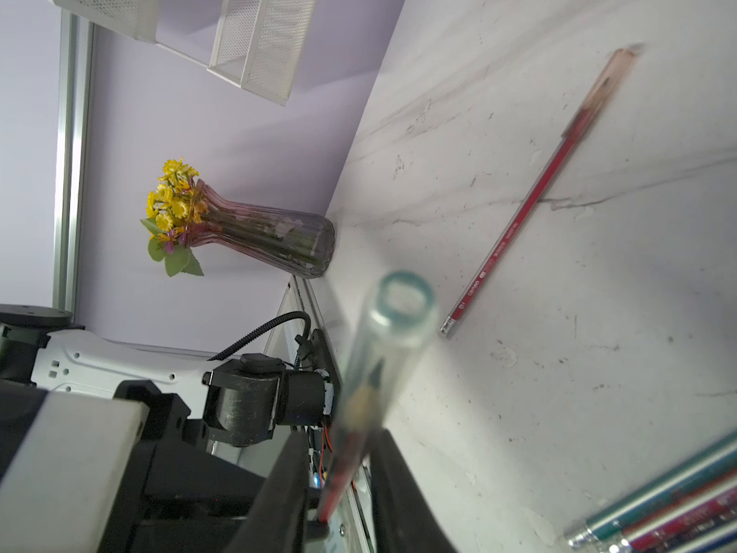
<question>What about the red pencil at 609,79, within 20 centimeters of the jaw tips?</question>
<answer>No.</answer>
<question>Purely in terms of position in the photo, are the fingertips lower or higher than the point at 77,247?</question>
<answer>Lower.</answer>
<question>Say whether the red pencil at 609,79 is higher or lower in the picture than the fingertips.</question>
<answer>Higher.</answer>
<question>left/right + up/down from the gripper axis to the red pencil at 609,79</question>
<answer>15.9 centimeters right, 10.0 centimeters up.</answer>
